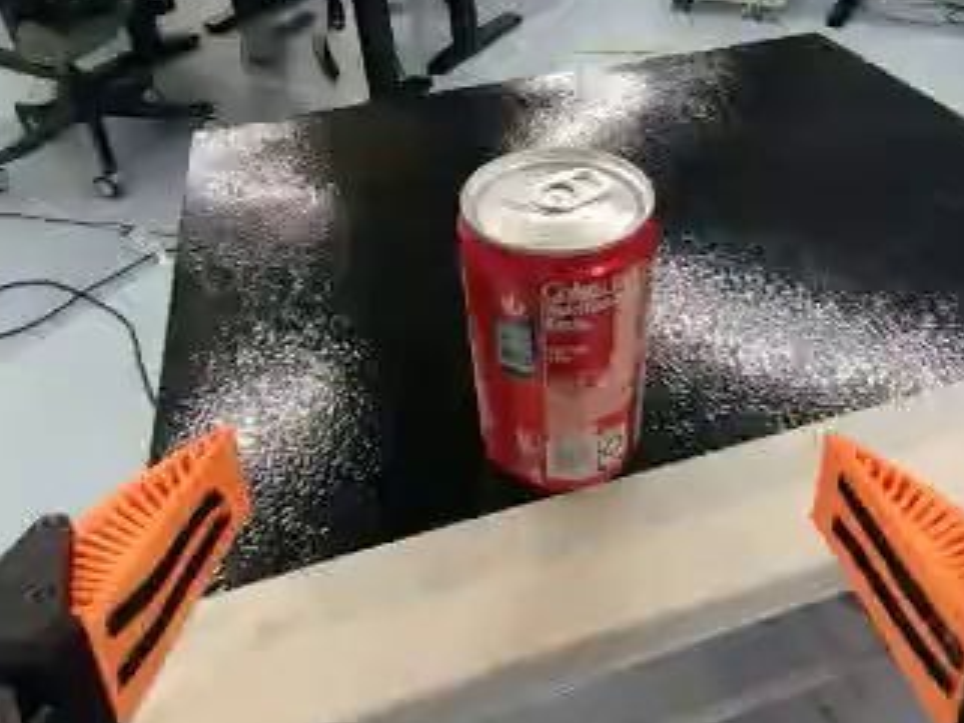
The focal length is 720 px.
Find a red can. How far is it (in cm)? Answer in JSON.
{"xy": [557, 331], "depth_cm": 19.8}
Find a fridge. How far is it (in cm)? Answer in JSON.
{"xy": [863, 223], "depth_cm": 36.5}
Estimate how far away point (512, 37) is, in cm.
276.0
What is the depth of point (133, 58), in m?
2.412
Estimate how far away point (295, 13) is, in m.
3.032
